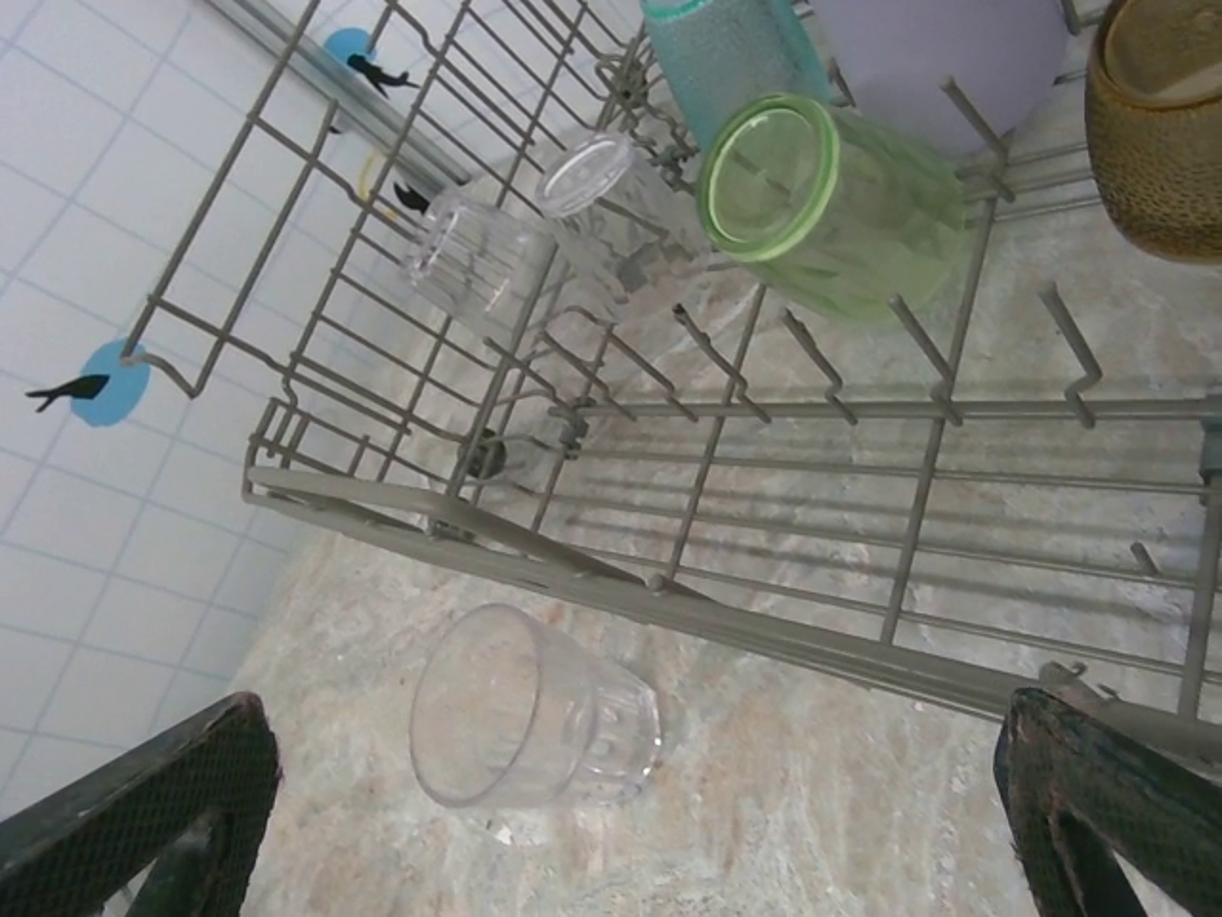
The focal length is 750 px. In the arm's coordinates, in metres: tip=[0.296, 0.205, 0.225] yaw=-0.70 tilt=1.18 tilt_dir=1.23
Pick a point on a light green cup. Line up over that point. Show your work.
Light green cup: at (833, 205)
Spot straight below the gripper: (1083, 868)
Error right in the picture ≈ 0.008 m (measured in the arm's xy plane; from this camera angle, the point appears left of the landing spot)
Error up in the picture ≈ 0.200 m
Picture right, in the arm's axes = (cos(yaw), sin(yaw)) = (cos(-0.70), sin(-0.70)) = (0.765, -0.644)
Picture up, in the arm's axes = (-sin(yaw), cos(yaw)) = (0.644, 0.765)
Move = error right * picture right + error up * picture up = 0.008 * (0.765, -0.644) + 0.200 * (0.644, 0.765) = (0.135, 0.148) m
New position = tip + move = (0.296, 0.205) + (0.135, 0.148) = (0.431, 0.353) m
Distance to move = sqrt(0.135^2 + 0.148^2) = 0.200 m
Already lined up (within 0.02 m)? 0.200 >= 0.02, so no
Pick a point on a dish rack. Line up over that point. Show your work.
Dish rack: at (739, 535)
Spot straight below the gripper: (1083, 868)
Error right in the picture ≈ -0.109 m
Error up in the picture ≈ 0.153 m
Picture right, in the arm's axes = (cos(yaw), sin(yaw)) = (cos(-0.70), sin(-0.70)) = (0.765, -0.644)
Picture up, in the arm's axes = (-sin(yaw), cos(yaw)) = (0.644, 0.765)
Move = error right * picture right + error up * picture up = -0.109 * (0.765, -0.644) + 0.153 * (0.644, 0.765) = (0.015, 0.187) m
New position = tip + move = (0.296, 0.205) + (0.015, 0.187) = (0.311, 0.392) m
Distance to move = sqrt(0.015^2 + 0.187^2) = 0.188 m
Already lined up (within 0.02 m)? 0.188 >= 0.02, so no
